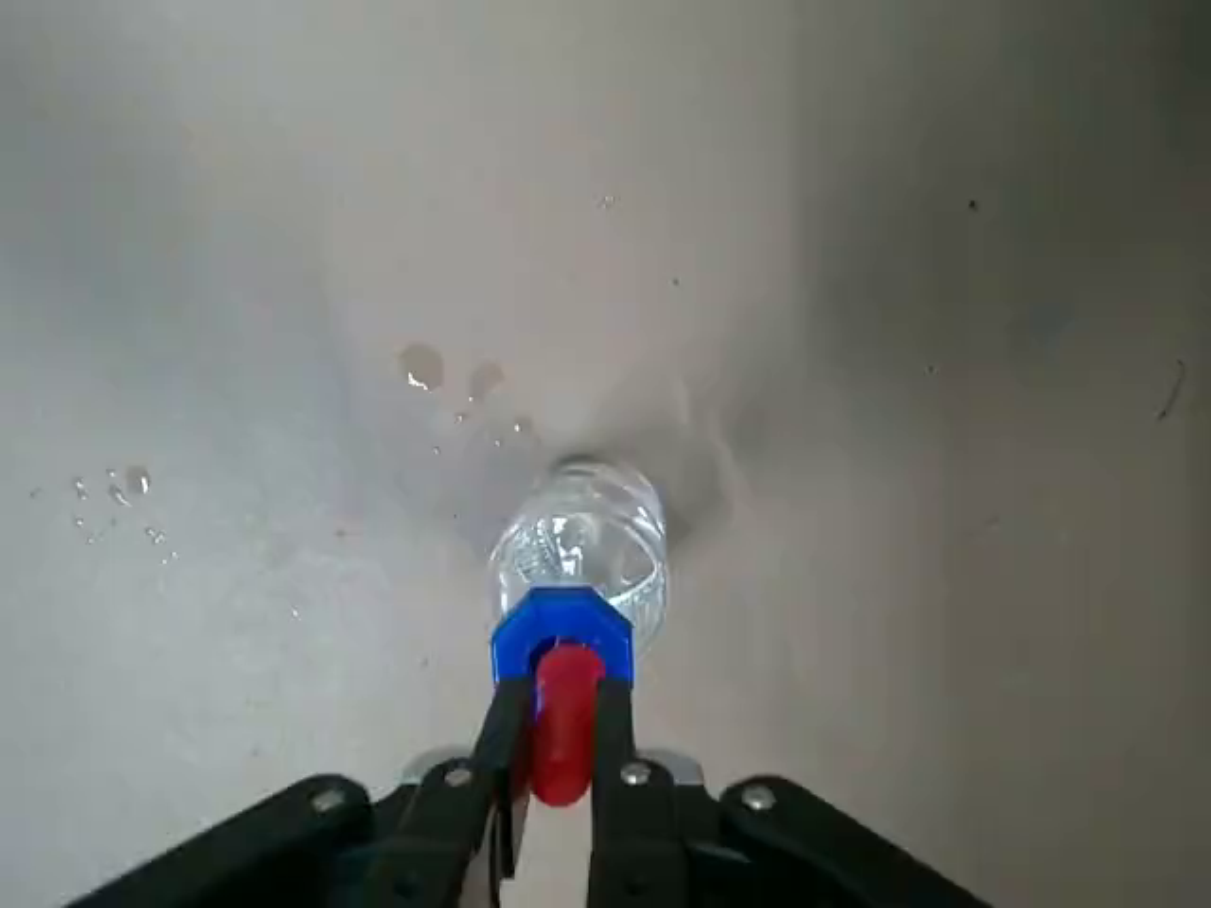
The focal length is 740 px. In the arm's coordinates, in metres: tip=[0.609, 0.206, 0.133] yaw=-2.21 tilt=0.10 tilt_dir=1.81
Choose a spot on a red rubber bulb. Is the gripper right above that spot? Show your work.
Red rubber bulb: pixel (570, 672)
Where the gripper would land: (567, 713)
Error right in the image ≈ 0.000 m
Error up in the image ≈ 0.007 m
Image right, in the arm's axes = (cos(yaw), sin(yaw)) = (cos(-2.21), sin(-2.21)) = (-0.597, -0.803)
Image up, in the arm's axes = (-sin(yaw), cos(yaw)) = (0.803, -0.597)
Move = error right · image right + error up · image up = 0.000 · (-0.597, -0.803) + 0.007 · (0.803, -0.597) = (0.006, -0.004) m
Target = tip + move = (0.609, 0.206) + (0.006, -0.004) = (0.615, 0.202) m
Distance to move = √(0.006² + (-0.004)²) = 0.007 m
Lined up (within 0.02 m)? 0.007 < 0.02, so yes
